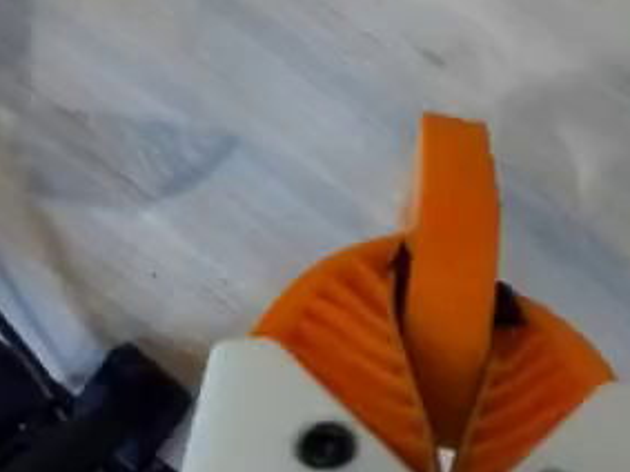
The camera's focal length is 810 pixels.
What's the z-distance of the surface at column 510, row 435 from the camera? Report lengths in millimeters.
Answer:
Approximately 153 millimeters.
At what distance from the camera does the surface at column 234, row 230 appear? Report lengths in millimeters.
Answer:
385 millimeters from the camera.
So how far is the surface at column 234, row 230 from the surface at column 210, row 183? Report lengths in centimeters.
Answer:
2.4 centimeters
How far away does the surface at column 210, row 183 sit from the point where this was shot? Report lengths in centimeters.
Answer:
It's 38.4 centimeters away.
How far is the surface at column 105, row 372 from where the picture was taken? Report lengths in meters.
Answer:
I'd say 0.404 meters.
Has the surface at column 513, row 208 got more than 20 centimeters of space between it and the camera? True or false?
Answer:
true
